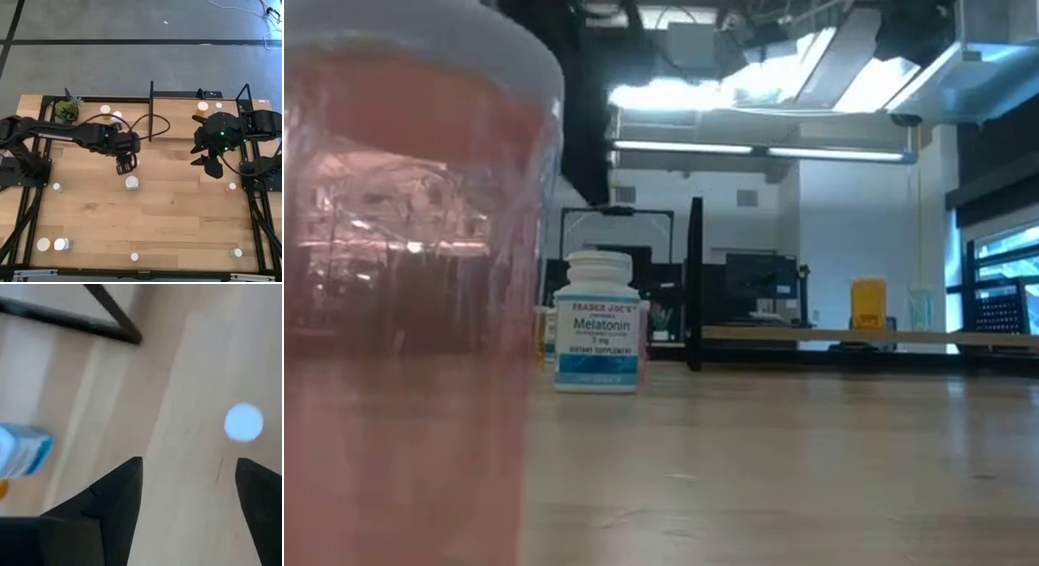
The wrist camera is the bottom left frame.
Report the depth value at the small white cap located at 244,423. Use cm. 17.9
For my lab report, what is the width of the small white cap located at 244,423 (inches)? 1.1
